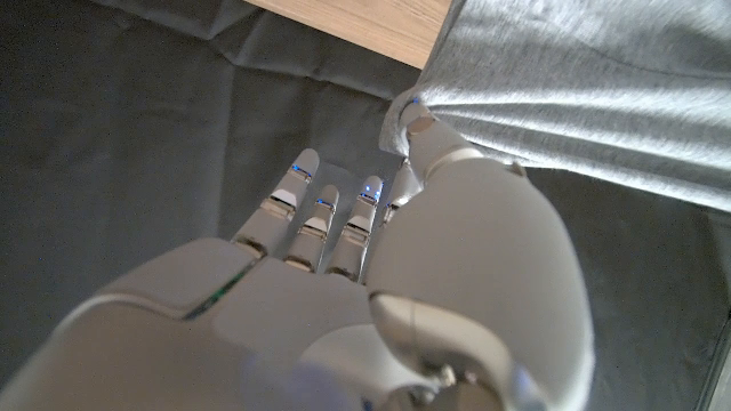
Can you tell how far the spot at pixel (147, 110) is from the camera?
26.9 cm.
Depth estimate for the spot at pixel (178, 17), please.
26.2 cm.
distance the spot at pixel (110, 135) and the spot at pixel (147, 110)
4.5 cm.
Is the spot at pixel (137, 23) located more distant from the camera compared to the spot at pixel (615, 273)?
No.
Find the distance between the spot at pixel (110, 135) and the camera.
26.5 cm.
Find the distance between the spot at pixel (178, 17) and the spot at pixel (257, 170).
16.0 cm.
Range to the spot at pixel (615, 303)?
51.9 cm.
